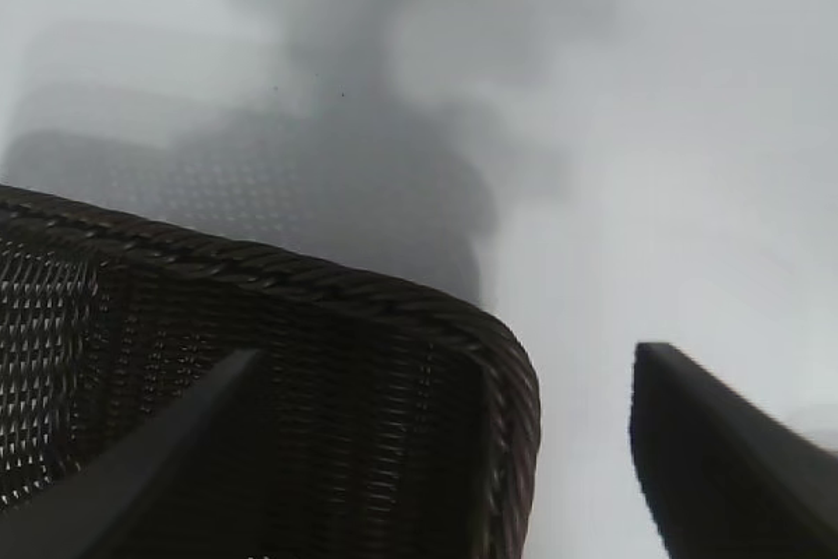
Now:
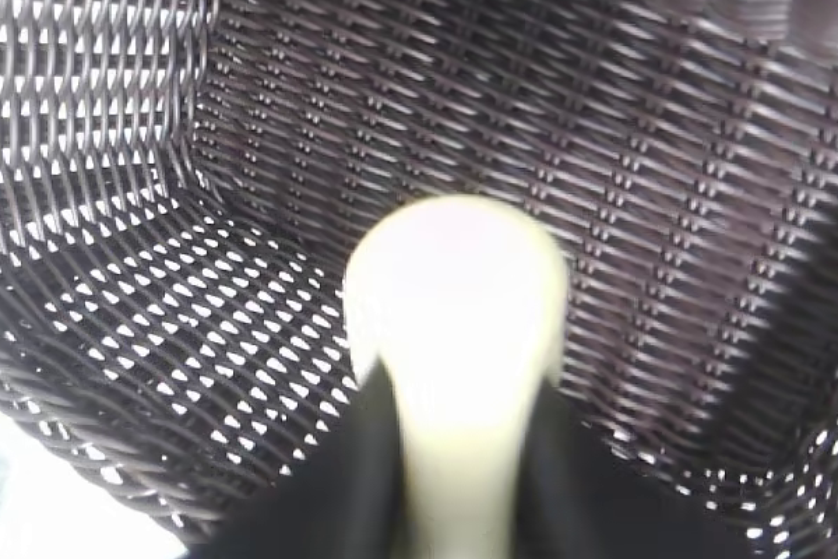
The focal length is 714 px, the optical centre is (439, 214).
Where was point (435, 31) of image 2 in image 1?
[216, 340]
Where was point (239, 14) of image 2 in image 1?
[96, 350]
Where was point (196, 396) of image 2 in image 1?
out of view
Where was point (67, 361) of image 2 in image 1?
out of view
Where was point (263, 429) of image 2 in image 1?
out of view
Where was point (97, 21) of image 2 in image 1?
out of view
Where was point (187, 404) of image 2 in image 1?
out of view
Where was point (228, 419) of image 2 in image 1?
out of view
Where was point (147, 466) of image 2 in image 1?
out of view
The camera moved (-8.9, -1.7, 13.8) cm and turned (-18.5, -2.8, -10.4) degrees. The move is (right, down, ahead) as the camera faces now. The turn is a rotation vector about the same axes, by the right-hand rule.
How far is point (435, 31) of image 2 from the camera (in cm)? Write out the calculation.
In image 1: (216, 340)
Lens distortion: small
With the camera's turn undone = (216, 340) rotated by (18.5, 2.8, 10.4) degrees = (255, 69)
Disparity in x = 255 - 435 = -180 px
Pixels from centre = 255 - 439 = -184 px
Depth = (focal length · move right - pixels from centre · move ahead) / disparity = (714 · (-8.9) - (-184) · 13.8) / (-180) = (-6354.6 - (-2539.2)) / (-180) = -3815.4 / (-180) = 21.2 cm
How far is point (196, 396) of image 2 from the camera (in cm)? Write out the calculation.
In image 1: out of view, so can't triangulate
Depth ≈ 19.8 cm
